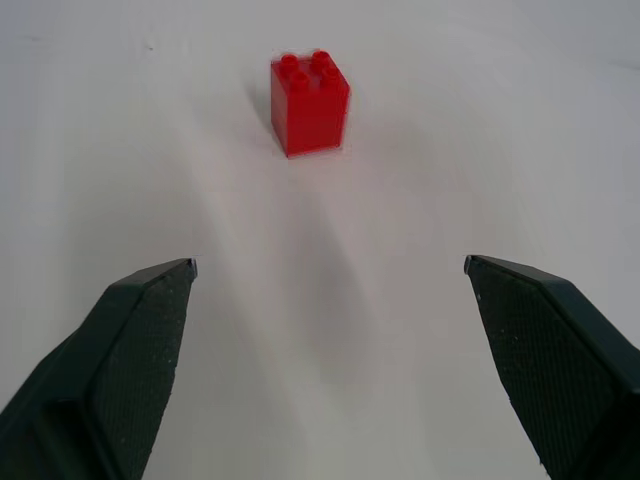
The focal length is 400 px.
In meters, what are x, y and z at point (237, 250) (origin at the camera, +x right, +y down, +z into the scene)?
(-0.034, 0.006, 0.174)

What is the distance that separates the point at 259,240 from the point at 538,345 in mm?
126

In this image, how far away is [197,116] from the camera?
221 mm

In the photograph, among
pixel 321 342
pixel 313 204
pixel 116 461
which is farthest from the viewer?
pixel 313 204

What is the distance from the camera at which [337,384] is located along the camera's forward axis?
14.3 cm

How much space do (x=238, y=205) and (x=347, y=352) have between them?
0.086m

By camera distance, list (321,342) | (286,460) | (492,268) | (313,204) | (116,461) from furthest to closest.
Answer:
(313,204) > (321,342) > (286,460) > (492,268) > (116,461)

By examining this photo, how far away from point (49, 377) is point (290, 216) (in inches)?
5.37

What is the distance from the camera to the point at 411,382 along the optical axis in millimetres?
140

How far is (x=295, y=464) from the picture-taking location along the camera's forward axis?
4.82 inches

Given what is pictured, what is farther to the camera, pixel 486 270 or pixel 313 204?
pixel 313 204

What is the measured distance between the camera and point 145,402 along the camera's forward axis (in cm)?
7.0

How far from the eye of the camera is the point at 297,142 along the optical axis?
0.201 m

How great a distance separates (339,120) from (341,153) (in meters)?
0.022

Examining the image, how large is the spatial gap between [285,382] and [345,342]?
28mm

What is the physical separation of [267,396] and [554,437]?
93 mm

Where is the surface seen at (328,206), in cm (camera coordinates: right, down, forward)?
(0.7, -1.5, 19.2)

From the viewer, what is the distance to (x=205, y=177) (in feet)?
0.646

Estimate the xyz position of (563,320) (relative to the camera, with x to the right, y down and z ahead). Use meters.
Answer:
(0.042, 0.014, 0.066)

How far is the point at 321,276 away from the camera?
169mm

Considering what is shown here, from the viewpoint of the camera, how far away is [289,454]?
4.90 inches

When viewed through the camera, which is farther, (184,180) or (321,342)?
(184,180)

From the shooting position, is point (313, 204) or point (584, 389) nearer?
point (584, 389)
